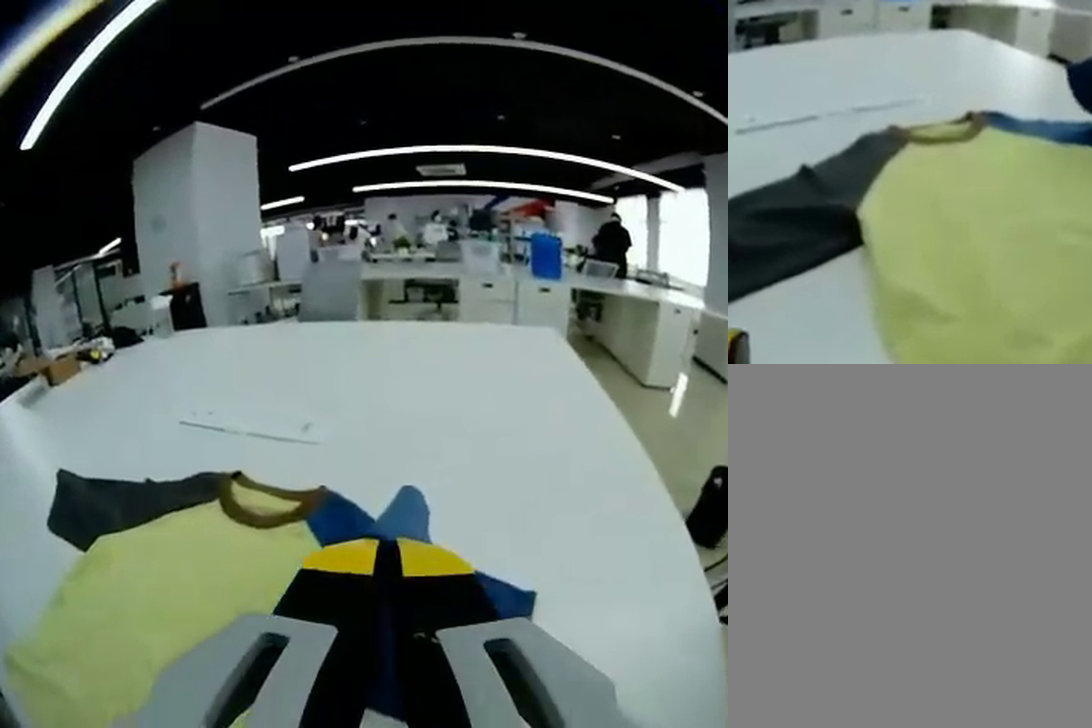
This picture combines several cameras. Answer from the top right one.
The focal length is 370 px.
**Which of the thin pale marking at x=826, y=111 and the dark grey sleeve at x=739, y=239 is the camera farther from?
A: the dark grey sleeve
B: the thin pale marking**
B: the thin pale marking

**In this photo, does the spot at x=976, y=299 lie less than 60 centimetres from the point the shot was taken from?
A: Yes
B: No**
A: Yes

**Please report the distance between the lens and the spot at x=772, y=207.
A: 32.3 centimetres
B: 22.4 centimetres**
A: 32.3 centimetres

**For this photo, is the spot at x=1089, y=127 or the spot at x=774, y=245 closer to the camera?
A: the spot at x=774, y=245
B: the spot at x=1089, y=127**
A: the spot at x=774, y=245

